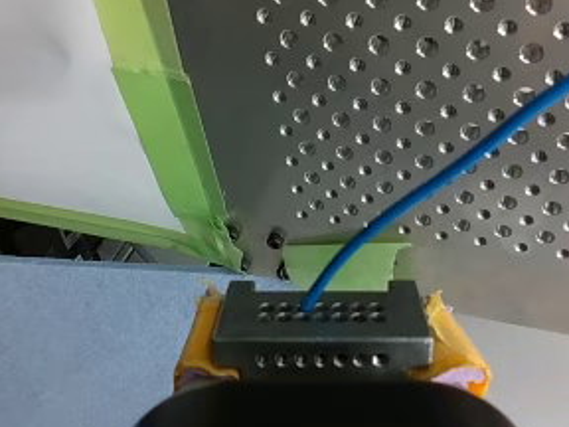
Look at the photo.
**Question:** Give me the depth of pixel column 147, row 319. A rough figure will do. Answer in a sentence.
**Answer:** It's 46 centimeters away.

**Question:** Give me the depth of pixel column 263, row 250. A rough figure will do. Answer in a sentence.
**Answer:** It's 38 centimeters away.

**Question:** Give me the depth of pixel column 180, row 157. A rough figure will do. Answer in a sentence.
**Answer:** It's 35 centimeters away.

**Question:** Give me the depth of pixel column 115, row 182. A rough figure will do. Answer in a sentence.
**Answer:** It's 39 centimeters away.

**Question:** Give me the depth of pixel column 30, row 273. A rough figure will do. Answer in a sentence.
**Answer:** It's 45 centimeters away.

